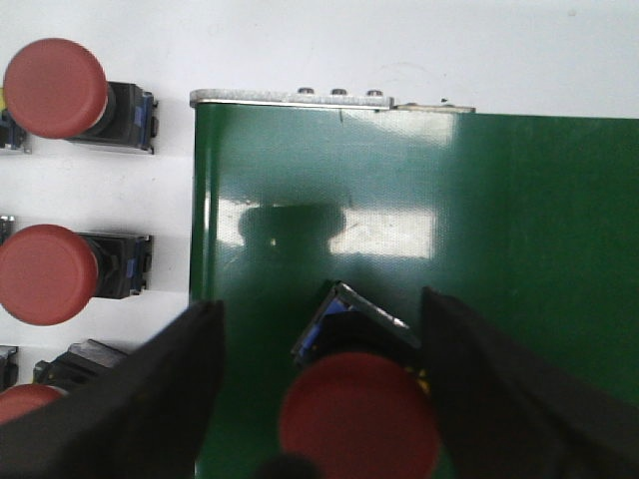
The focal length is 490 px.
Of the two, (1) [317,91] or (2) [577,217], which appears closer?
(2) [577,217]

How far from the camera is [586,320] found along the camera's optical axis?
19.4 cm

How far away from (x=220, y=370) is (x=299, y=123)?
10.7 cm

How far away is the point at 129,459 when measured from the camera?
0.08 metres

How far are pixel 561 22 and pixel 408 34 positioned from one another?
0.08 meters

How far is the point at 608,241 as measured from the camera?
0.20 metres

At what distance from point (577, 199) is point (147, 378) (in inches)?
6.91

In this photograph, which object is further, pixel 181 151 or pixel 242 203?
pixel 181 151

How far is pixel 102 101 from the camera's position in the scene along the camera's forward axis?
0.618 feet

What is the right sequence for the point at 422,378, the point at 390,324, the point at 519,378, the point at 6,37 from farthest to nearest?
the point at 6,37 → the point at 390,324 → the point at 422,378 → the point at 519,378

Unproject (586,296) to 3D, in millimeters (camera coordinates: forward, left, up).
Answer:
(194, -105, -31)

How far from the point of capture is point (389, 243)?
7.62 inches

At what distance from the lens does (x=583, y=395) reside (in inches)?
3.02

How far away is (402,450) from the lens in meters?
0.11

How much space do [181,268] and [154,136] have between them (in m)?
0.07

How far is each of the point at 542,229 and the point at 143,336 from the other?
0.20 meters

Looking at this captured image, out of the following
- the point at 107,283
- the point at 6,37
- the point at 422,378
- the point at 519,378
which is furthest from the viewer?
the point at 6,37

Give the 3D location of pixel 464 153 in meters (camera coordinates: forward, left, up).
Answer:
(0.194, -0.057, 0.025)

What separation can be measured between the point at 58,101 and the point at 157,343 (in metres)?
0.13

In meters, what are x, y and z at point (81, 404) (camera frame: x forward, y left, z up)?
(0.073, 0.036, -0.028)

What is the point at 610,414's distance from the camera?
2.80 inches

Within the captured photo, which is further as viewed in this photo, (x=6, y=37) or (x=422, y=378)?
(x=6, y=37)

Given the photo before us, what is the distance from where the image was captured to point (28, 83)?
18.5 centimetres
